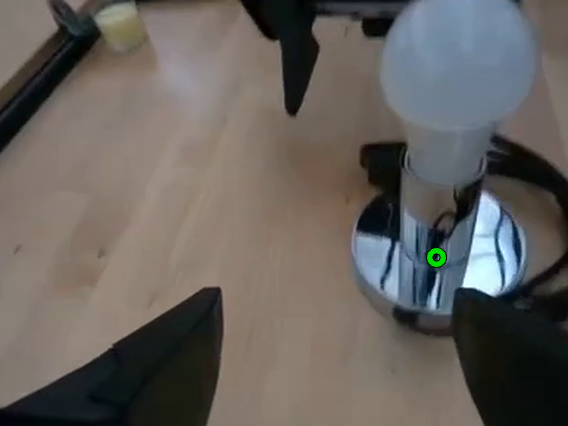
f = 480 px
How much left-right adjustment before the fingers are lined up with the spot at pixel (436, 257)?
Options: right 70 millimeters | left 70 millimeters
right 70 millimeters
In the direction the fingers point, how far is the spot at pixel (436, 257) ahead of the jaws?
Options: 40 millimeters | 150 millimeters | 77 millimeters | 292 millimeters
150 millimeters
